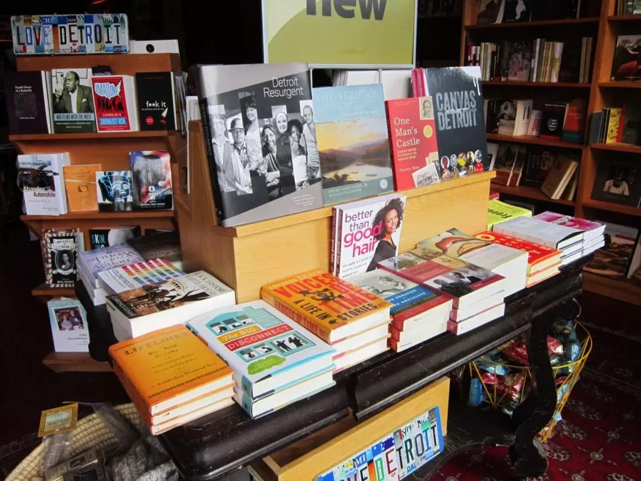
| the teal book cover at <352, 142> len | 0.23 meters |
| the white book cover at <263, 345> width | 0.15 meters |
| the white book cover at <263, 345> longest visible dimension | 0.26 meters |
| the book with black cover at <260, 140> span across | 0.29 meters |
